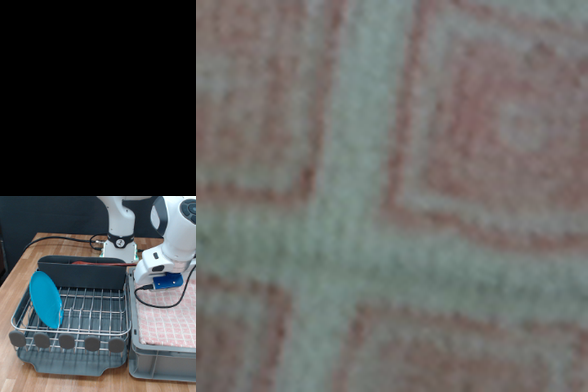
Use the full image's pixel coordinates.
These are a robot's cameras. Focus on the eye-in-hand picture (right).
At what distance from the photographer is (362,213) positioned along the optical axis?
85 mm

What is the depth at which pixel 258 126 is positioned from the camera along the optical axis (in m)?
0.081

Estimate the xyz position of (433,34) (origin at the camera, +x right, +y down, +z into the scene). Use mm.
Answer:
(3, -11, 81)

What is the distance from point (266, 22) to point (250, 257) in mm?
16

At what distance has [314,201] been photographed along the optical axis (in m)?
0.084

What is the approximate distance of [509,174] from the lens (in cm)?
8.6

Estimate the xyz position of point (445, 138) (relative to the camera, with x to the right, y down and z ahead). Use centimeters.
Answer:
(0.4, -0.4, 8.5)

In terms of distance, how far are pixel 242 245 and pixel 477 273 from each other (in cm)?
1.7

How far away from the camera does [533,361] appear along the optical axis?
0.299 ft

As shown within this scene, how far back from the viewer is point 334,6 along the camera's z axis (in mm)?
79

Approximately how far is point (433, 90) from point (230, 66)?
14 millimetres

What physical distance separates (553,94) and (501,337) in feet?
0.060

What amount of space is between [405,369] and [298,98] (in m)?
0.022

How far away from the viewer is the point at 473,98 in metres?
0.084

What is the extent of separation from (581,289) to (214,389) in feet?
0.090

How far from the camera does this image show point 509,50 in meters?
0.083

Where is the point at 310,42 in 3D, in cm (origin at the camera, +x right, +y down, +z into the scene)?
(-0.5, -1.0, 7.9)

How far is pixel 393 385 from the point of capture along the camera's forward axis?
3.53 inches
